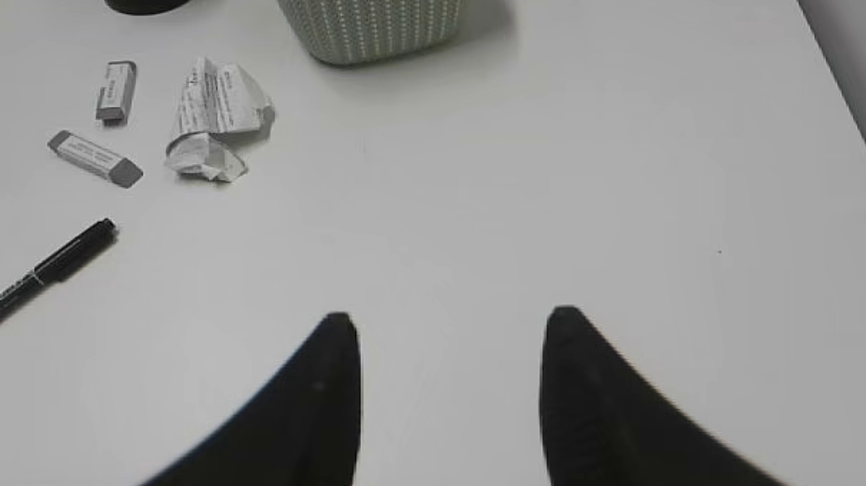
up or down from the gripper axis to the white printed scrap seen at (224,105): down
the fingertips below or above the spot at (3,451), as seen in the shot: above
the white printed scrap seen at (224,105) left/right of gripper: left
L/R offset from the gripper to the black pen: left: 0.212 m
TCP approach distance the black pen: 0.258 m
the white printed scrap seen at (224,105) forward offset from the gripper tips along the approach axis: 0.342 m
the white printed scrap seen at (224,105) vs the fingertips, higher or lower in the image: higher
